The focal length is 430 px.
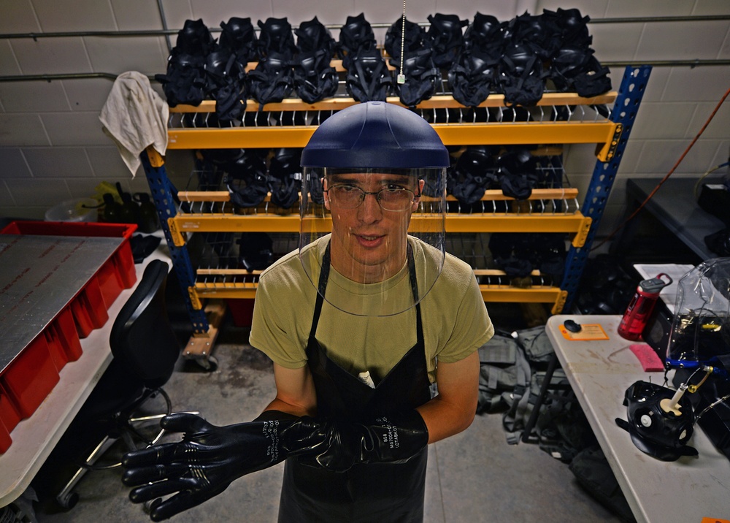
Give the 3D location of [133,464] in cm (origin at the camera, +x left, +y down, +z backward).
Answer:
(54, 48, -101)

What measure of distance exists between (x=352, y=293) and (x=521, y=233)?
6.28 feet

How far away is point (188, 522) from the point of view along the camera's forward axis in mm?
2131

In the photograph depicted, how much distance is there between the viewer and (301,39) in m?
2.33

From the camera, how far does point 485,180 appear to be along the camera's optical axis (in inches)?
91.3

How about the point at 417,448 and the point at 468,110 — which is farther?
the point at 468,110

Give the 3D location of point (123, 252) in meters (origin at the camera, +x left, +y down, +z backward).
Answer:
(1.26, -0.05, -2.26)

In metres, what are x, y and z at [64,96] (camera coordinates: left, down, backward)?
(1.94, -1.06, -2.80)

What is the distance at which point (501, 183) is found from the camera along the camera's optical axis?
2.32m

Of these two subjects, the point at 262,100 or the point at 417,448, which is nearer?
the point at 417,448

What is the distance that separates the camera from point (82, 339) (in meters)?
2.04

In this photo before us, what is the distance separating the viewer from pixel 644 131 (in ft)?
9.55

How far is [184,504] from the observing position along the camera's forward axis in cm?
104

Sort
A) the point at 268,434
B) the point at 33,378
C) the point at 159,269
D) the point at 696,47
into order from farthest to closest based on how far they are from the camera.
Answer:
the point at 696,47
the point at 159,269
the point at 33,378
the point at 268,434

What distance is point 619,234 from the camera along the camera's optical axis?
3207 mm

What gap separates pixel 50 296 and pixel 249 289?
108 cm

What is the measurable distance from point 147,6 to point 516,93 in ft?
7.06

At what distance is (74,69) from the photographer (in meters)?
2.71

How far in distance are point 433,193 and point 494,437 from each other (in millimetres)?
1915

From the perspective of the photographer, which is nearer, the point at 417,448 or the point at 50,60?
the point at 417,448

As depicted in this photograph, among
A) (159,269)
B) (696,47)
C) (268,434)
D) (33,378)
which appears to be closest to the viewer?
(268,434)

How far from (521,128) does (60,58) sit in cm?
277

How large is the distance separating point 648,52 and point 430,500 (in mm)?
2877
